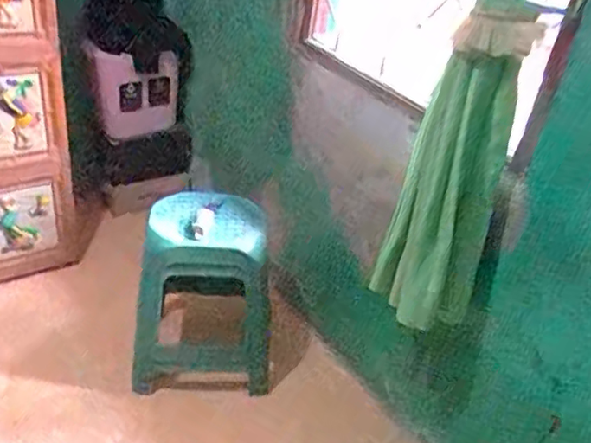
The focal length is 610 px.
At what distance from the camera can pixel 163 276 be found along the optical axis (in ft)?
5.195

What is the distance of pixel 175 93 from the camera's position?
209.4 cm

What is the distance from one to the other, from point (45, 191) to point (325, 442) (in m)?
1.122

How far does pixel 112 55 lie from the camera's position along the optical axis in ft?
6.634

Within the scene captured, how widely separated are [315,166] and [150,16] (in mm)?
743

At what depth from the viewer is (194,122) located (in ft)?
6.931

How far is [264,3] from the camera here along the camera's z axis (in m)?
1.753

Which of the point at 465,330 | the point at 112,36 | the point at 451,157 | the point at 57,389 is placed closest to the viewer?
the point at 451,157

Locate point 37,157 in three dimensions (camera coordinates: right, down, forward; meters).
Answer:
(-0.756, -0.189, 1.802)

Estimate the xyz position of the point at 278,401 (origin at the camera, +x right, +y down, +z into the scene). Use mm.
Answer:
(-50, 522, 1786)

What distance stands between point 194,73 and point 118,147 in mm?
423

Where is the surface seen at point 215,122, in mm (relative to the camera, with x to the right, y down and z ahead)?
(-268, -334, 2069)

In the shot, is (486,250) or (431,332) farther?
(431,332)

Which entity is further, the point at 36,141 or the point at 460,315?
the point at 36,141

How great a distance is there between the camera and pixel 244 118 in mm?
1977

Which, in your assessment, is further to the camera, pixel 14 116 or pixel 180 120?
pixel 180 120

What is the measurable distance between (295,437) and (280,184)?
0.757 meters

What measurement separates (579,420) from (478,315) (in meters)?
0.300

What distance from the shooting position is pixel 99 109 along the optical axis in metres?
2.182

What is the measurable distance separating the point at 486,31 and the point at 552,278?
51.4cm

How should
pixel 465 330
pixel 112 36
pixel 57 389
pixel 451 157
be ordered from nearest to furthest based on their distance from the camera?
pixel 451 157
pixel 465 330
pixel 57 389
pixel 112 36

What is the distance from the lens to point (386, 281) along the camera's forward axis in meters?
1.687

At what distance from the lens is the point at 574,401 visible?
1.293 m
